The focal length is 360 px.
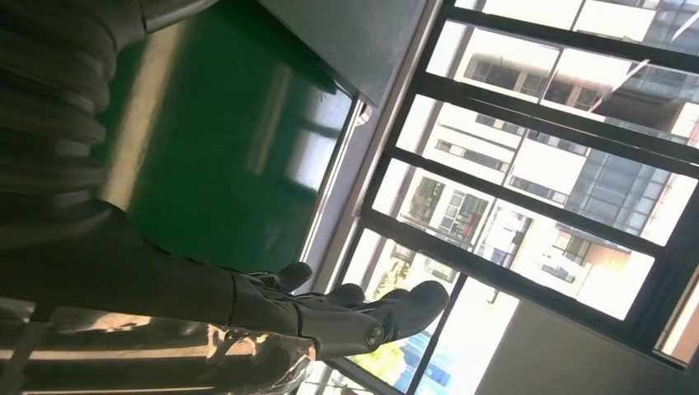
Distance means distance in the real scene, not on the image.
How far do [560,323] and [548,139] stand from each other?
1197mm

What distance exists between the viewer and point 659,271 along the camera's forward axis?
6.653 feet

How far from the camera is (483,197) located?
248.3 cm

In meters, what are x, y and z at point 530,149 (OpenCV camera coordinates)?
(1.254, -0.365, 2.432)

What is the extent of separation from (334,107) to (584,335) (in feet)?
7.379

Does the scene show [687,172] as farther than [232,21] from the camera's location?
Yes

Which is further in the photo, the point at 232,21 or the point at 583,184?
the point at 583,184

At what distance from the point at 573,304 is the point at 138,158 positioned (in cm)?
250.0

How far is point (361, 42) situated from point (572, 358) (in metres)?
2.330

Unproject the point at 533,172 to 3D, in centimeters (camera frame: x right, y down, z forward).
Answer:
(126.3, -20.4, 240.6)

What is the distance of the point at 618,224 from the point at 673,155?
0.499m

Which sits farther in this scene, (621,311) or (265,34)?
(621,311)

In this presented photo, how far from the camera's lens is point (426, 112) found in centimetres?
268.3

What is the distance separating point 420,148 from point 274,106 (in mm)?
2318

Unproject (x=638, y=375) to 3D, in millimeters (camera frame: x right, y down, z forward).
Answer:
(1606, 962, 1947)

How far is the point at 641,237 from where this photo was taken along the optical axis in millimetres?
2109

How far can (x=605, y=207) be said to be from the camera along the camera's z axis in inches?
87.07

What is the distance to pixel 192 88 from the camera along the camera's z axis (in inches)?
13.44

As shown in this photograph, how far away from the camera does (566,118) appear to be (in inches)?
92.04

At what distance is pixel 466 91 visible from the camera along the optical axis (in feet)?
8.448

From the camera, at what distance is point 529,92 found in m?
2.475
